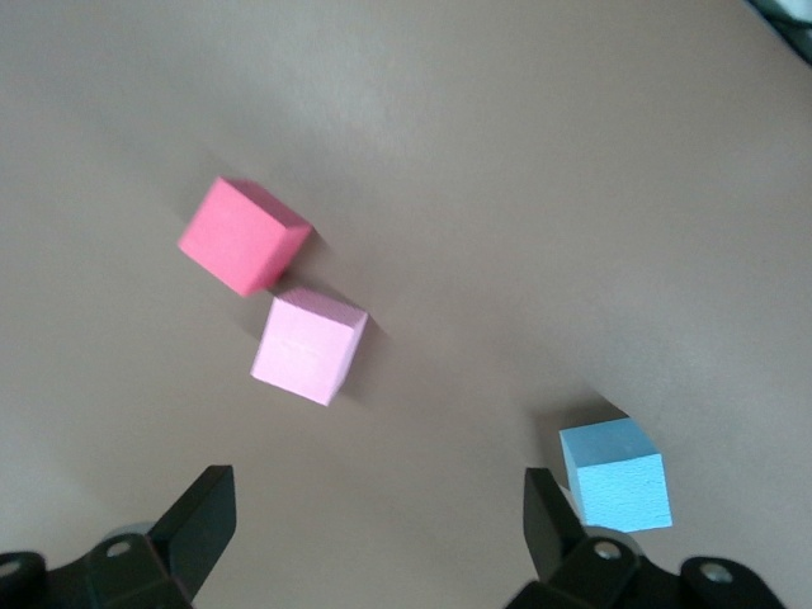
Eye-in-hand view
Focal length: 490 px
Suppose the left side of the image were blacked out. Would the red cube @ (242,236) be hidden? yes
After a quarter turn clockwise of the image, which of the loose pink block @ (308,345) or the red cube @ (242,236) lies closer to the left edge? the loose pink block
Would the red cube @ (242,236) survive a crop that discards the right half of the image? yes
In pixel coordinates where y counts downward from the top row, which of the red cube @ (242,236) or the loose pink block @ (308,345) has the larger y value? the loose pink block
